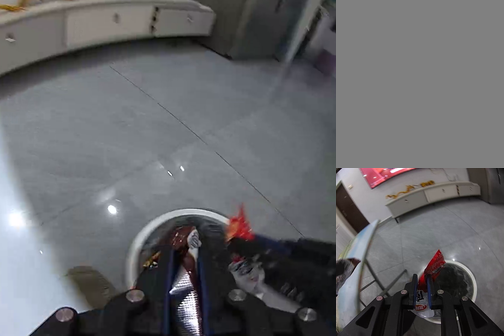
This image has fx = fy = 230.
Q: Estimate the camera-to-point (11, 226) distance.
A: 15.7cm
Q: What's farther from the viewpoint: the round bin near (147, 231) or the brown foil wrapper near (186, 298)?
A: The round bin
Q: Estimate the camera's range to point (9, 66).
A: 90.8cm
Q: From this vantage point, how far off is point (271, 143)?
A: 108.2cm
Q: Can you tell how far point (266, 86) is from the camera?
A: 156.6cm
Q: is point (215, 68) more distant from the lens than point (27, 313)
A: Yes
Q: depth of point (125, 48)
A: 147.6cm
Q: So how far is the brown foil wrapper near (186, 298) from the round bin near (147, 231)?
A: 30.1cm
